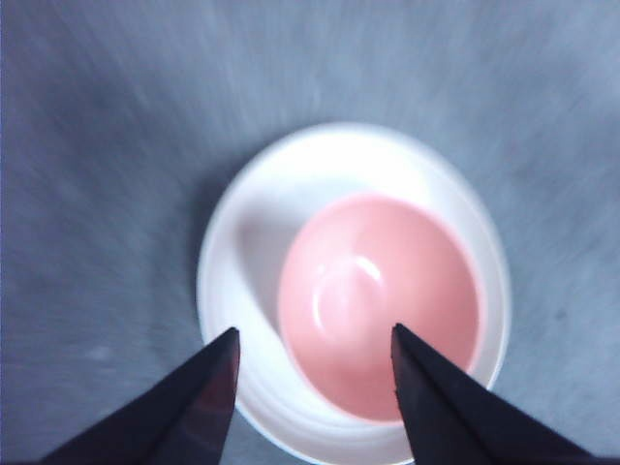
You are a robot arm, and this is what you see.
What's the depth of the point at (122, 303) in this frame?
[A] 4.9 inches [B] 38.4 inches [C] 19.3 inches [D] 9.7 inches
[D]
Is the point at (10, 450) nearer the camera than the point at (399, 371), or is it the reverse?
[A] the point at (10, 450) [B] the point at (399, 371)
[B]
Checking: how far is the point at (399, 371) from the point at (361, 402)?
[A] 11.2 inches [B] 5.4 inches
[B]
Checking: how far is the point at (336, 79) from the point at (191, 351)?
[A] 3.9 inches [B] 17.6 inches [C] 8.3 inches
[C]
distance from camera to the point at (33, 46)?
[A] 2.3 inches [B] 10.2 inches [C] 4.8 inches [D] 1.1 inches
[B]
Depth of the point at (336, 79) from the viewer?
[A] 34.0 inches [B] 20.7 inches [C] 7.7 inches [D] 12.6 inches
[D]
